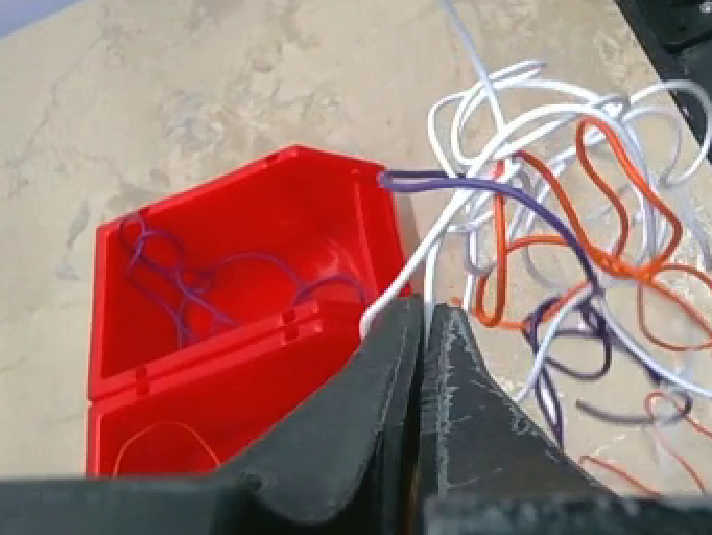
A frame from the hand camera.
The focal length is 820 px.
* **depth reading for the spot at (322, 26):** 66.3 centimeters
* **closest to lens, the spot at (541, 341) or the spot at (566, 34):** the spot at (541, 341)
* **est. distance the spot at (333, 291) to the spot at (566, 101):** 19.9 centimeters
